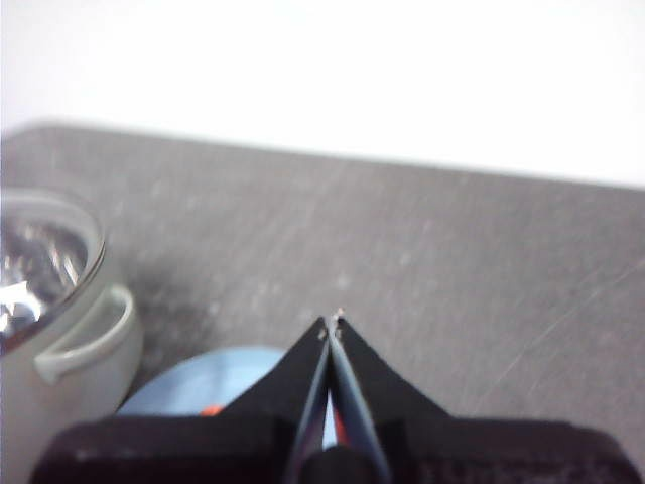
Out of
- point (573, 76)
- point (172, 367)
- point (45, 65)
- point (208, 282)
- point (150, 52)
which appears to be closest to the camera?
point (172, 367)

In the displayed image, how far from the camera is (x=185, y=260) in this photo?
1.823 feet

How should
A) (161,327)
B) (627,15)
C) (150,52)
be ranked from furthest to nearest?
(150,52) > (627,15) > (161,327)

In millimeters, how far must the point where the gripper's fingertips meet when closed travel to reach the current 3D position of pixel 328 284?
383

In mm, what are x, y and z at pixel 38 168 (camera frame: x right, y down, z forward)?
(-495, -122, 774)

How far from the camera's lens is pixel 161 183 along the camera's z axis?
727 mm

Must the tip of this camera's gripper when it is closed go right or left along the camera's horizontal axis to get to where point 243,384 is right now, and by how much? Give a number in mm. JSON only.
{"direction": "left", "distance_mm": 76}

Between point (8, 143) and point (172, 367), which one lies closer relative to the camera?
point (172, 367)

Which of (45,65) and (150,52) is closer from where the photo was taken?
(150,52)

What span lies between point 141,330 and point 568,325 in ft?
1.34

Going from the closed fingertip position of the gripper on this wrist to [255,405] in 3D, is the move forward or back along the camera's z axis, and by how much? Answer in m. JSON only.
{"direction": "back", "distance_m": 0.053}

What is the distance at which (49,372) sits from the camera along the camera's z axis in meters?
0.28

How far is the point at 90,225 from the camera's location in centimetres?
37.6

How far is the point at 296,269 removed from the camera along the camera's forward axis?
1.772 ft

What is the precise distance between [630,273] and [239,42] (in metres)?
0.66

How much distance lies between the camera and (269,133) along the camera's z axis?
0.83 meters

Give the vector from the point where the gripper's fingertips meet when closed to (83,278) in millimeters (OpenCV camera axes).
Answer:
(-170, 0, 181)

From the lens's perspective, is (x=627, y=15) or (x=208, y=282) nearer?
(x=208, y=282)

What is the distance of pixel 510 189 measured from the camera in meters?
0.70

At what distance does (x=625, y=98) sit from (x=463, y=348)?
461 millimetres

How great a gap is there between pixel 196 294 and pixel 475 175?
1.560 ft

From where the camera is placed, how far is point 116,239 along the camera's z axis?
0.60 meters

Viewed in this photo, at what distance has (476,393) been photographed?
1.291 ft

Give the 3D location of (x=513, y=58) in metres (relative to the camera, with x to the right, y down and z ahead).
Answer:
(0.260, -0.259, 0.650)

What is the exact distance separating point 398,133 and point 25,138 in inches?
28.24

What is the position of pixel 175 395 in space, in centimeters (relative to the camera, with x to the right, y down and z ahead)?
(-13.0, 13.0, 38.2)

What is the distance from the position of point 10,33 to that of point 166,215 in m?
0.58
